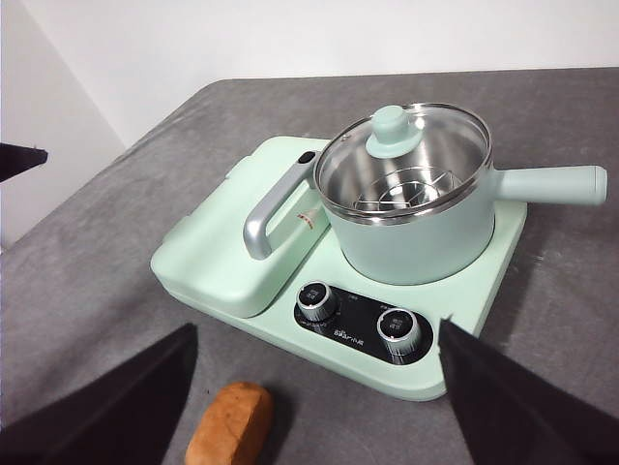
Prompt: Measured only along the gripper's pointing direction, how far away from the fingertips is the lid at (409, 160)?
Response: approximately 10.6 inches

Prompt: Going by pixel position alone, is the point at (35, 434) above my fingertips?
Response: no

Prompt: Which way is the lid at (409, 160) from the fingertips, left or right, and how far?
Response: right: 3.1 inches

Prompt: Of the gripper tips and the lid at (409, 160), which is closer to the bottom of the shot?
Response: the gripper tips

